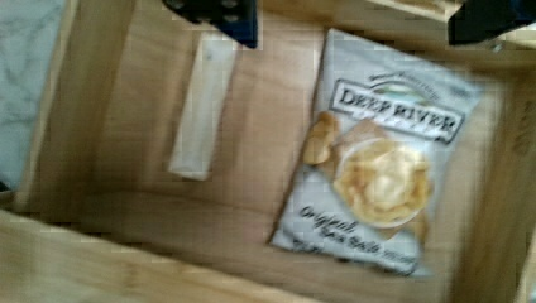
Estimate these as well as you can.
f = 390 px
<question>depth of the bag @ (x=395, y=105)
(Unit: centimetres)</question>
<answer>Close to 31.2 cm.</answer>
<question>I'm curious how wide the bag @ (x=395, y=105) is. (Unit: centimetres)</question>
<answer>That'd be about 11.3 cm.</answer>
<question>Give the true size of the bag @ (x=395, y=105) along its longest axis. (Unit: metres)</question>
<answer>I'd put the bag @ (x=395, y=105) at 0.172 m.</answer>
